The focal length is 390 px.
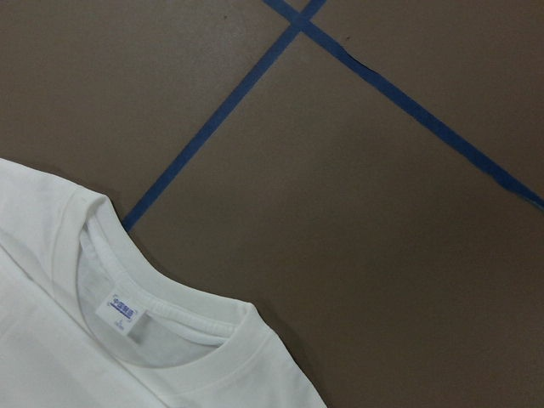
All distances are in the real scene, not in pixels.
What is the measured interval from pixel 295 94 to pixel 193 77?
8.5cm

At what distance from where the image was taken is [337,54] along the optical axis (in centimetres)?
29.6

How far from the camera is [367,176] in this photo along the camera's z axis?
282 millimetres

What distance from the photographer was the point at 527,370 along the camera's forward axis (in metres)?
0.249

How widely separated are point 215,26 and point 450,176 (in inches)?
8.45

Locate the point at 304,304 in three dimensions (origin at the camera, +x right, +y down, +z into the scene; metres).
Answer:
(0.023, 0.073, 0.282)

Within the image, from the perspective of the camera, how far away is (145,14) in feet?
1.086

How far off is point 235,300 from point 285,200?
8.3cm

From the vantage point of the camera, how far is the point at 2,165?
34.1 cm

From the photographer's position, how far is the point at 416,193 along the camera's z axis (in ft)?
0.899

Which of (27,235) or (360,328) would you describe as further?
(27,235)

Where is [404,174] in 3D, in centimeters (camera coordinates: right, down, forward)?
(9.2, -2.0, 27.7)

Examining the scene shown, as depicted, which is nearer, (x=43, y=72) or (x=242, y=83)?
(x=242, y=83)

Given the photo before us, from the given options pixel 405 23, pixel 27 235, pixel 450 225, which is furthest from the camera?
pixel 27 235

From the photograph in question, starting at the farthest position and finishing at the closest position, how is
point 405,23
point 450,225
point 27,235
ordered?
point 27,235 > point 405,23 > point 450,225

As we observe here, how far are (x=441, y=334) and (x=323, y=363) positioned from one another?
8.2 centimetres

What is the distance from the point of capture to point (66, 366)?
304 millimetres

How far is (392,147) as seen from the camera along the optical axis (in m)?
0.281

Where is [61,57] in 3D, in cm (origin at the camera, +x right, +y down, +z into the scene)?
(-18.5, -12.7, 34.2)

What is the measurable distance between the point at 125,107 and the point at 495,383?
337 mm

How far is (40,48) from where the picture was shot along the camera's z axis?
0.348 metres

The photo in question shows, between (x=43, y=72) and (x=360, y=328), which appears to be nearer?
(x=360, y=328)

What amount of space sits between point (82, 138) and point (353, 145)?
0.732 feet
